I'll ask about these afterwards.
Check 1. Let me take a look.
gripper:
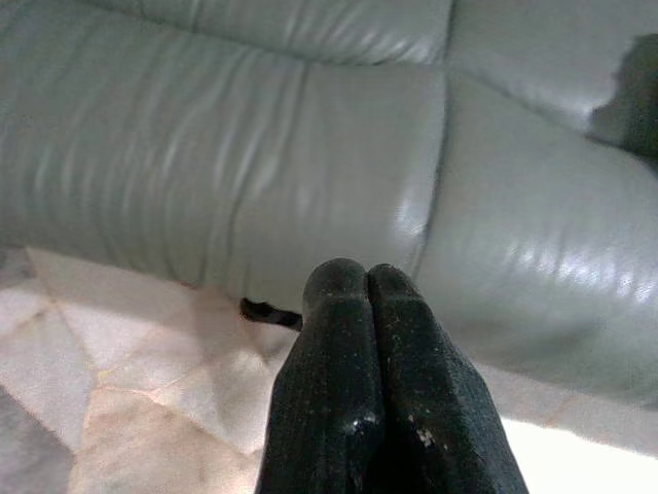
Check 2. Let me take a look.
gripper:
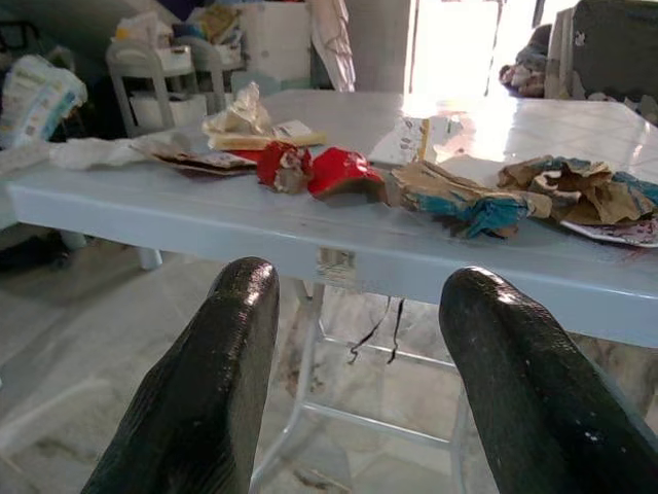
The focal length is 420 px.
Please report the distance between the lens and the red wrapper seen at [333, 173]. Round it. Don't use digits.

Fifteen inches.

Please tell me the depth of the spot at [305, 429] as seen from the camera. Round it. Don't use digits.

Thirty-nine inches.

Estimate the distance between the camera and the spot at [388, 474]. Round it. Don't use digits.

Thirty-five inches.

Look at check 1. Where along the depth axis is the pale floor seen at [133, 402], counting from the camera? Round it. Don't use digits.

Twenty-six inches.

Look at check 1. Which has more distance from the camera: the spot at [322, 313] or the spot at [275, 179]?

The spot at [275, 179].

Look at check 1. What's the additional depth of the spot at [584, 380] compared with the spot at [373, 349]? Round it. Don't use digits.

Thirteen inches.

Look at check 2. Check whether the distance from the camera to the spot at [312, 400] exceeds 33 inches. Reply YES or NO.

YES.

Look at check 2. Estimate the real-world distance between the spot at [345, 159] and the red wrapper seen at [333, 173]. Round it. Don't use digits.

One inch.

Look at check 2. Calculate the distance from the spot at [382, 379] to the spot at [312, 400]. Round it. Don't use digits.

Eight inches.

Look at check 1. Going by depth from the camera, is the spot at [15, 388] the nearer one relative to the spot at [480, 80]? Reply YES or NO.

NO.

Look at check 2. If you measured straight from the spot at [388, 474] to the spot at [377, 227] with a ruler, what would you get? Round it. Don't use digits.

Thirty inches.

